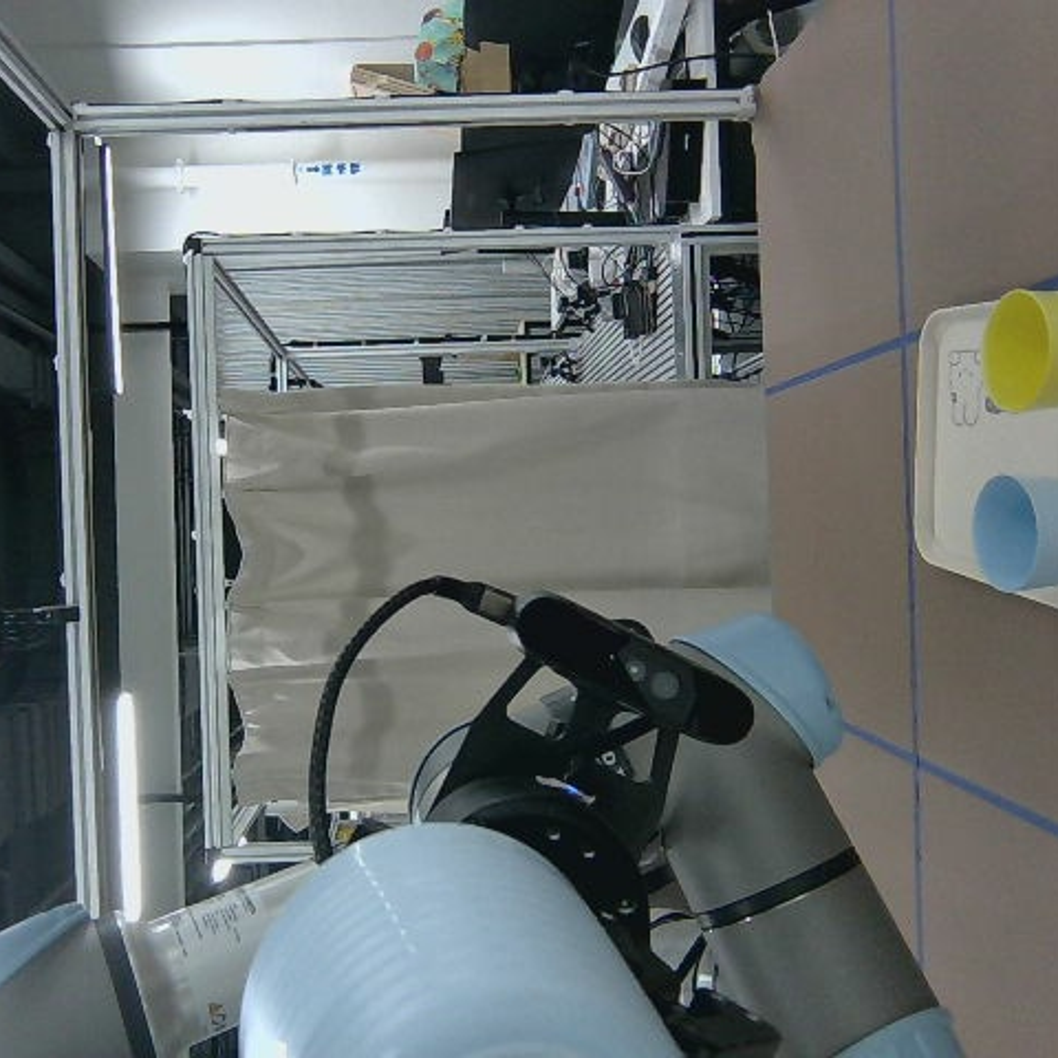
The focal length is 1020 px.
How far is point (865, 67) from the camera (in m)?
1.021
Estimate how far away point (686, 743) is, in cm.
44.9
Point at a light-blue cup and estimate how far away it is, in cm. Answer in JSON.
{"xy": [1045, 530], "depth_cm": 61.4}
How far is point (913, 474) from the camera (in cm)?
95.1
